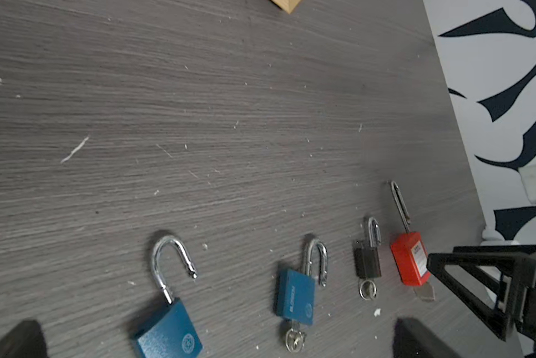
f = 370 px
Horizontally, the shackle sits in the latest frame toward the left.
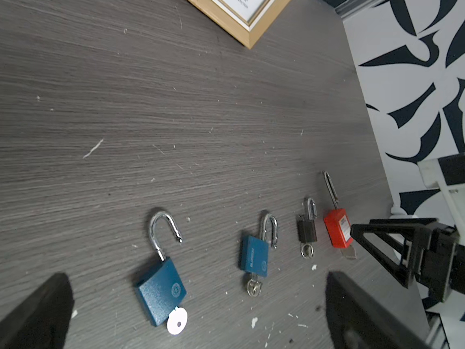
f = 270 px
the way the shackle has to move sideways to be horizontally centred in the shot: right.
